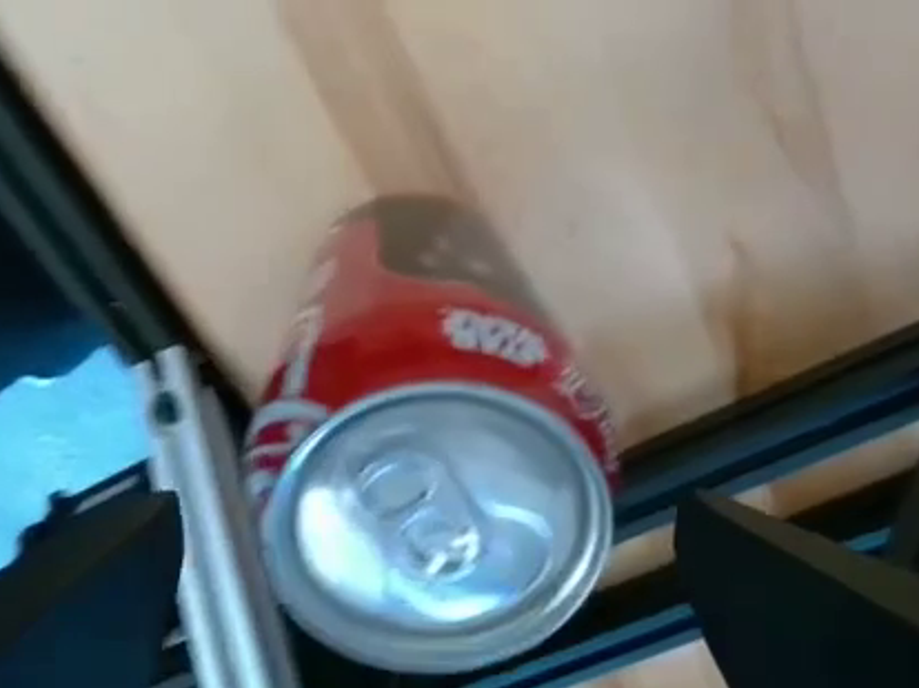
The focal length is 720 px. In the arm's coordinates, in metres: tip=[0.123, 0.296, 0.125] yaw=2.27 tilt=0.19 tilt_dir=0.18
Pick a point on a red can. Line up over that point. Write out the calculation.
Red can: at (429, 522)
Spot straight below the gripper: (447, 514)
Gap right in the picture ≈ -0.003 m
Gap up in the picture ≈ -0.002 m
Picture right, in the arm's axes = (cos(yaw), sin(yaw)) = (cos(2.27), sin(2.27)) = (-0.644, 0.765)
Picture up, in the arm's axes = (-sin(yaw), cos(yaw)) = (-0.765, -0.644)
Move = gap right × picture right + gap up × picture up = -0.003 × (-0.644, 0.765) + (-0.002) × (-0.765, -0.644) = (0.003, -0.001) m
Goal = tip + move = (0.123, 0.296) + (0.003, -0.001) = (0.126, 0.295) m
Length of the move = √(0.003² + (-0.001)²) = 0.003 m
Lined up before moving (within 0.02 m)? 0.003 < 0.02, so yes
